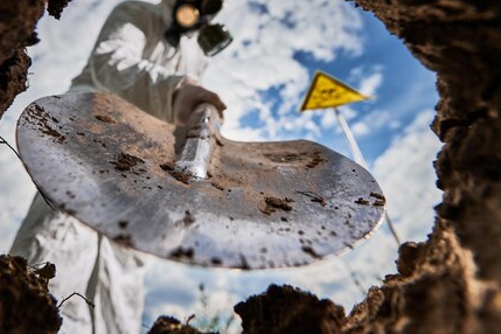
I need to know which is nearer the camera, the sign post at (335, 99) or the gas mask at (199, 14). The gas mask
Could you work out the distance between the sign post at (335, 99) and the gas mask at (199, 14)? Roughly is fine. About 0.7 m
